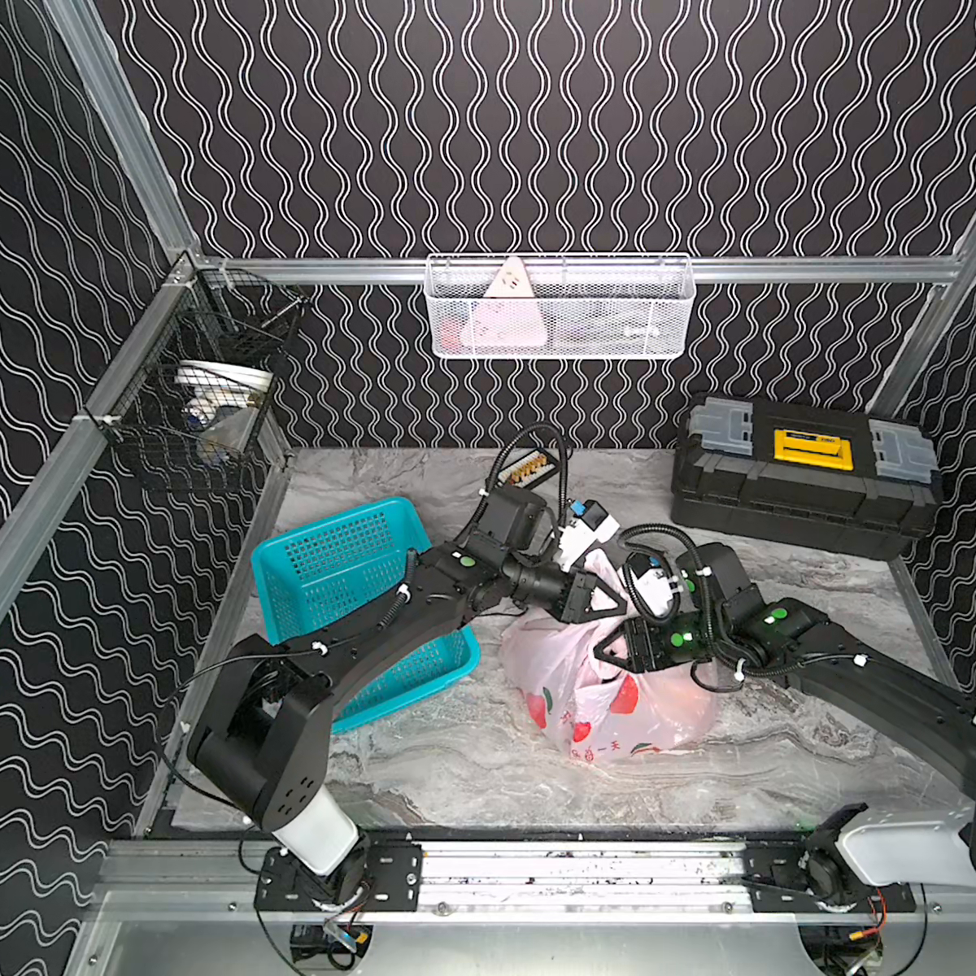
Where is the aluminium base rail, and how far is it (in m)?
(507, 880), 0.769 m
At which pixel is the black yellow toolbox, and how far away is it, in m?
(881, 474), 0.952 m
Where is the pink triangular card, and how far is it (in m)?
(490, 323), 0.889 m
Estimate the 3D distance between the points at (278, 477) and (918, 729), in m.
1.17
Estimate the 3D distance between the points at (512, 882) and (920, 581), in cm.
85.3
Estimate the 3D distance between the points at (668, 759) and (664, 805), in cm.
6.3
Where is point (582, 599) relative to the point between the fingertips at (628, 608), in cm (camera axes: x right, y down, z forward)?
-6.0, -1.8, -3.9
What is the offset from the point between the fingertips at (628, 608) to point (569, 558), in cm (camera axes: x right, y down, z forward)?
-7.6, -6.6, -3.9
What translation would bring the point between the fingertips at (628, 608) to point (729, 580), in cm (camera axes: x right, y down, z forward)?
9.3, -4.7, -10.7
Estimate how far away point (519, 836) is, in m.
0.80
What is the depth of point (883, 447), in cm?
99.1
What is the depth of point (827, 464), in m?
0.97
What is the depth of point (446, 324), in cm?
89.3
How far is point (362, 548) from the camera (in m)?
1.03
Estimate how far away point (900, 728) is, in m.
0.50
